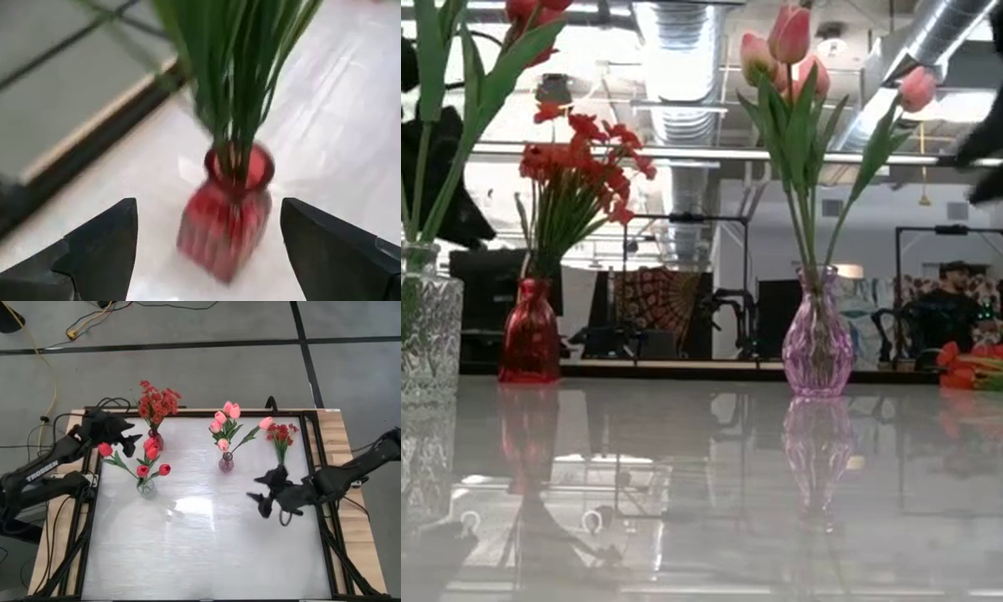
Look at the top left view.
From where this photo was taken, how far away is point (31, 81)? (Unit: inches) Round it.
Approximately 63 inches
is the camera less than 15 inches away from the red vase @ (226, 211)
Yes
what depth is point (268, 259) at
(Unit: inches) Round it.
Approximately 10 inches
please estimate depth for point (69, 241)
(Unit: inches) Round it.
Approximately 3 inches
Camera distance of point (78, 86)? (Unit: inches) Round it.
Approximately 63 inches
How far from the camera would you say point (196, 222) is? (Unit: inches) Round it.
Approximately 8 inches
What is the distance between the camera and point (343, 42)? (Unit: inches) Round it.
Approximately 17 inches
Depth to point (244, 94), please. (Unit: inches) Round it.
Approximately 6 inches
